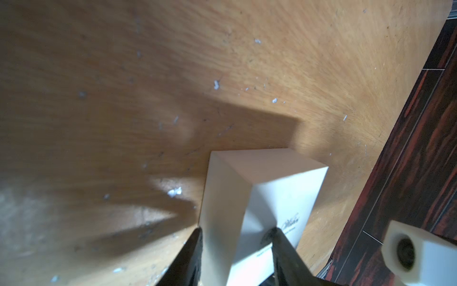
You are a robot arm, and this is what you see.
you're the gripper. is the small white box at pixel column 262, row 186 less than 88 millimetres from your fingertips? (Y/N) Y
